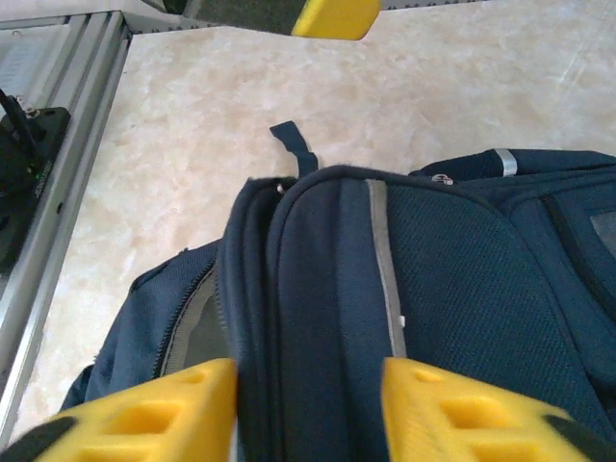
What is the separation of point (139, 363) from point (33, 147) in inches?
12.88

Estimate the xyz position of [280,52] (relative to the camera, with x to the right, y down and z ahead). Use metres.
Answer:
(-0.034, -0.222, 0.459)

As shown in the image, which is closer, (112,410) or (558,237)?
(112,410)

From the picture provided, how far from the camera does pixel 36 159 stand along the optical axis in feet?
1.181

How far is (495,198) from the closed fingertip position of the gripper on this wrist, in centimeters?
19.6

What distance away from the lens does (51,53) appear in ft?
1.591

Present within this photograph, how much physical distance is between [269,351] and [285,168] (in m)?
0.271

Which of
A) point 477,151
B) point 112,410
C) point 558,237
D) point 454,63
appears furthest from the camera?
point 454,63

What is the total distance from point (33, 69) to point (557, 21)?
65.5 centimetres

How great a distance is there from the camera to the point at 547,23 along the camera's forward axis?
1.515ft

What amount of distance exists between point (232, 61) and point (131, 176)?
19.7cm

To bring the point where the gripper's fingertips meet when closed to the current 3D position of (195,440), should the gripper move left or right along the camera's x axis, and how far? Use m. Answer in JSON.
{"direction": "left", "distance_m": 0.020}

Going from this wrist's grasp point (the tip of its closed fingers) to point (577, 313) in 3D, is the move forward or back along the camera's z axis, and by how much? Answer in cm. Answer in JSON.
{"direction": "forward", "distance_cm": 10.5}

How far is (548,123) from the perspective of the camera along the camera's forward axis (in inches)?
14.51

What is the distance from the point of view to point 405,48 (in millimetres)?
448

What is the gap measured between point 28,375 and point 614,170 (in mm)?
439

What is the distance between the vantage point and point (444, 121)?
37.7 cm

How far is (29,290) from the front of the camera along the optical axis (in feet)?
1.001

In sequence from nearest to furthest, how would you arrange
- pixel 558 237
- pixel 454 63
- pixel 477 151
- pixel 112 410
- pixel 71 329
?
pixel 112 410
pixel 558 237
pixel 71 329
pixel 477 151
pixel 454 63

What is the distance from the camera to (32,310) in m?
0.295

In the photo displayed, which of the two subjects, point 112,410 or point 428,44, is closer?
point 112,410

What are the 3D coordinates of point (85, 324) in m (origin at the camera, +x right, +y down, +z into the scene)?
(-0.167, 0.067, 0.280)

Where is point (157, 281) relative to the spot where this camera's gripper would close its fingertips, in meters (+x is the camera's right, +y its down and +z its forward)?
(-0.068, -0.015, 0.075)

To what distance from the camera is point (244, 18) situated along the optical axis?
124 mm

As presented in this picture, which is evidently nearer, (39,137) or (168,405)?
(168,405)

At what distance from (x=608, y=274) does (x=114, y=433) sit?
0.253m

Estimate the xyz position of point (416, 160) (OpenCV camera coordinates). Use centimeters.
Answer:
(10.0, -7.0, 35.2)
